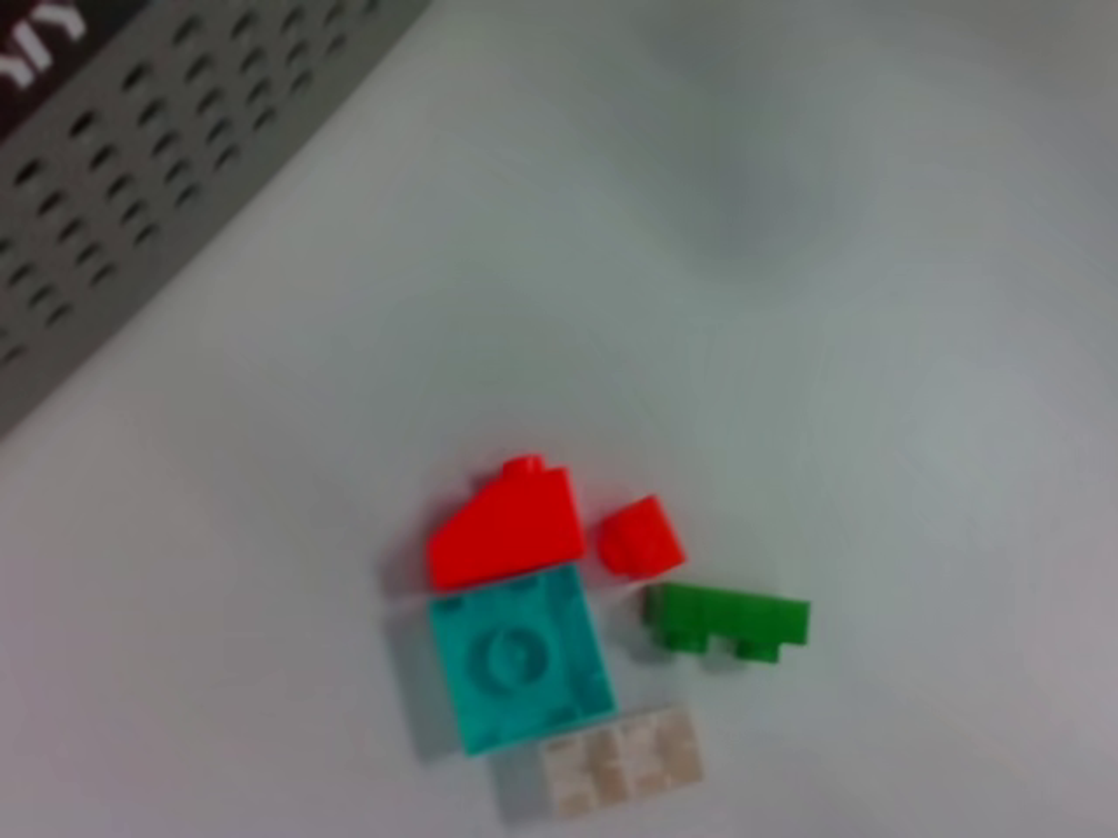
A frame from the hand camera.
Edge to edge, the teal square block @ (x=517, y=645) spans 1.2 in.
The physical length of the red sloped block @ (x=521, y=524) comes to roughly 1.2 in.
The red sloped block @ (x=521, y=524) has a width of 0.8 in.
